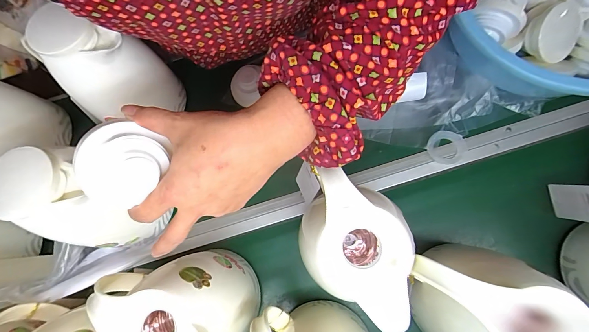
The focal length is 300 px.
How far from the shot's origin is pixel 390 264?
298 millimetres

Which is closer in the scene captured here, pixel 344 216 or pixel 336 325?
pixel 344 216

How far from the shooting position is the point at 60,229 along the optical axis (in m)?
0.370

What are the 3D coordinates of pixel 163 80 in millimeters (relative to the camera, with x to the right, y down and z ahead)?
(-215, -139, 487)

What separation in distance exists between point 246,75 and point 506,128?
0.423 metres

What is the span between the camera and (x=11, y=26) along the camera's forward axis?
2.543ft

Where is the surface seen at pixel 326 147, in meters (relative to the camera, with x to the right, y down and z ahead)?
(0.029, -0.017, 0.268)

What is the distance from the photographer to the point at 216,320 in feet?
1.118

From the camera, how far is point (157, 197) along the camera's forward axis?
24.6 cm

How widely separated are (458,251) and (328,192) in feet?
0.810

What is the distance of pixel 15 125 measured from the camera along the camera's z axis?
1.589ft

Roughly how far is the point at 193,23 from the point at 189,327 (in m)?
0.312

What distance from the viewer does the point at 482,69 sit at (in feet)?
1.467

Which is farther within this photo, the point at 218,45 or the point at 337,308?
the point at 337,308

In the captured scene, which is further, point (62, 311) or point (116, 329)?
point (62, 311)

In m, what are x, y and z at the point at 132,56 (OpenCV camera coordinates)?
(-0.233, -0.157, 0.426)

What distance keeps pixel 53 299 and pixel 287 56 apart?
0.496m

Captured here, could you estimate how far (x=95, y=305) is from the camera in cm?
32.3

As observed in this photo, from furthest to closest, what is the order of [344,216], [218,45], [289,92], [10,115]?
[10,115] → [218,45] → [344,216] → [289,92]

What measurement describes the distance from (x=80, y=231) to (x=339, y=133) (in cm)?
36.8

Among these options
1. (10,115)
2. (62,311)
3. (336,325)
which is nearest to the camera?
(336,325)

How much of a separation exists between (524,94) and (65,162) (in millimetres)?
624

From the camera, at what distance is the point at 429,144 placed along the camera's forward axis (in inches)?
18.94
